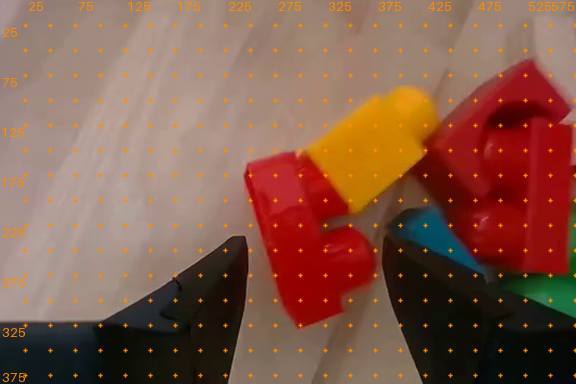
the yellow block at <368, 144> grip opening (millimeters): 31
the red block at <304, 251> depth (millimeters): 129
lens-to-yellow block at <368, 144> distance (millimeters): 133
